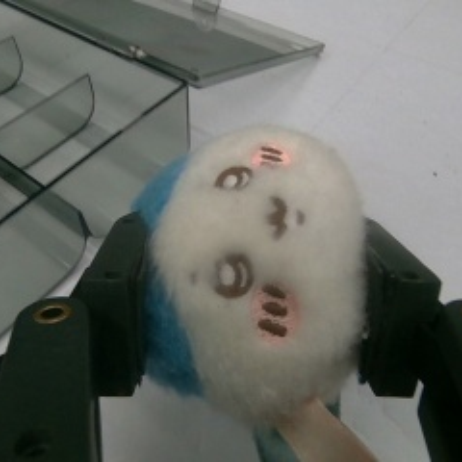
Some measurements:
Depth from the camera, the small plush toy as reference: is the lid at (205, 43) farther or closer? farther
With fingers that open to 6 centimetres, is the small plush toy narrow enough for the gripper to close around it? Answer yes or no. yes
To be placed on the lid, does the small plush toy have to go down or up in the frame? up
